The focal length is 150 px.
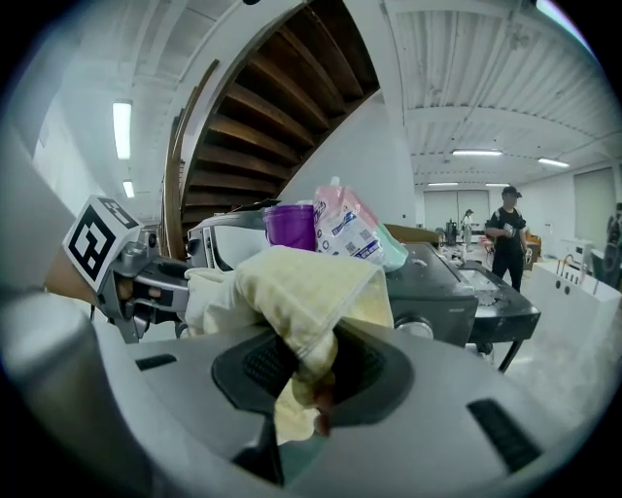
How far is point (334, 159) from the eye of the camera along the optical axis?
1.569 metres

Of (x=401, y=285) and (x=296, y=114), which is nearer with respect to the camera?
(x=401, y=285)

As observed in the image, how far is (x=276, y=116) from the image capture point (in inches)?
39.82

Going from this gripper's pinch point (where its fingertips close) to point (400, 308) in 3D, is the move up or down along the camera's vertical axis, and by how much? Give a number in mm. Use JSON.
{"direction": "down", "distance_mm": 43}

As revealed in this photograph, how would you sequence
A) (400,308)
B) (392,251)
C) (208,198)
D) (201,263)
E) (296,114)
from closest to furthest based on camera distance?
(400,308), (392,251), (201,263), (296,114), (208,198)

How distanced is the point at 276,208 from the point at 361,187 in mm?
1448

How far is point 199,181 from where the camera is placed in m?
1.098

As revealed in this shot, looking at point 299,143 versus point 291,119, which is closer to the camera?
point 291,119

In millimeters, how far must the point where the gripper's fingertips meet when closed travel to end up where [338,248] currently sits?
215

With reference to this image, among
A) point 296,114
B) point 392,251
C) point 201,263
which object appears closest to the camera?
point 392,251

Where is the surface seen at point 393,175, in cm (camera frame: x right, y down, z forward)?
(84.3, -77.0, 141.6)

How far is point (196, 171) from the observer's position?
105.1 centimetres

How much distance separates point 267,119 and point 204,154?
0.611m

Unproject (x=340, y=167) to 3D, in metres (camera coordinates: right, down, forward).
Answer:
(0.282, -0.905, 1.576)

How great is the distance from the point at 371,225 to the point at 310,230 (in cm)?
16.3

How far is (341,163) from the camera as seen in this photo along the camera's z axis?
156.0 cm

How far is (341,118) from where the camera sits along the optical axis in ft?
4.448

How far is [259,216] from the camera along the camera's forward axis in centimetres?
71.5

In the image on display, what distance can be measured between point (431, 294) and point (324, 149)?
6.134ft

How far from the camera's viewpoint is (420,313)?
181mm

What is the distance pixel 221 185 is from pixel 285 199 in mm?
875

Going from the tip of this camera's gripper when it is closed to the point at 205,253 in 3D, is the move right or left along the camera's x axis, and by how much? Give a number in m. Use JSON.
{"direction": "left", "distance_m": 0.615}

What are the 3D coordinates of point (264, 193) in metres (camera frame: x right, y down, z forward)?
(-0.713, -0.727, 1.900)

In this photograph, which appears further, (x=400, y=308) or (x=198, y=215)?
(x=198, y=215)

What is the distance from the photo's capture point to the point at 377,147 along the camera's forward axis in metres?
1.379

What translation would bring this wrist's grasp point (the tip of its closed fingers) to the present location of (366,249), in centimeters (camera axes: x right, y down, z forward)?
(10.7, -4.5, 17.5)

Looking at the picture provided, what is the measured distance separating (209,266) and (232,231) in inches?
10.84
